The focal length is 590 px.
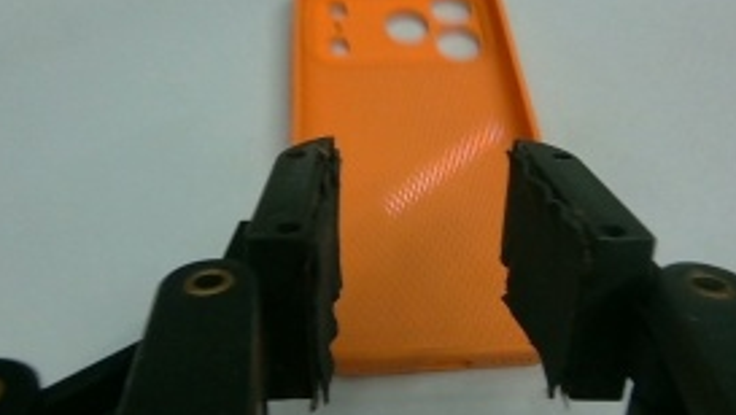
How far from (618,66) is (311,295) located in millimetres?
176

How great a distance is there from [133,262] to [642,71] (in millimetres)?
182

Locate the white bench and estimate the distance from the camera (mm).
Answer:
[41, 117], 191 mm

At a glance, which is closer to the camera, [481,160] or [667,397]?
[667,397]

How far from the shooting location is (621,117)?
7.74 inches

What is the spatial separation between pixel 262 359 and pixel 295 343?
1.5 centimetres

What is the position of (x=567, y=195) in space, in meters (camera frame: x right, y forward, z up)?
(0.029, 0.084, 0.002)

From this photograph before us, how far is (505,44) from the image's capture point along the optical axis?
20.7 centimetres

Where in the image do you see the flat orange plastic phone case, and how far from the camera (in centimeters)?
(411,171), 18.1 centimeters

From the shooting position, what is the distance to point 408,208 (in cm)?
17.4

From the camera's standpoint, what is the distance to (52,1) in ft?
0.73

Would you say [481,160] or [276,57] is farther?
[276,57]

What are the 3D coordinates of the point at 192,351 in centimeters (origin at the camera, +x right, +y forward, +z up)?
(-1.8, 6.1, -1.5)

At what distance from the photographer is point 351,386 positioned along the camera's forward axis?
5.78 inches

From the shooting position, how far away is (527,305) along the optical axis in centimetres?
9.5

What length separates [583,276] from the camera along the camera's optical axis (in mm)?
75

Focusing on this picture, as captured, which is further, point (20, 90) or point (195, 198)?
point (20, 90)

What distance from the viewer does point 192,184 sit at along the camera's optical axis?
0.584 ft

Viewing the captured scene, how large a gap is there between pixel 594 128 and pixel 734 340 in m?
0.14
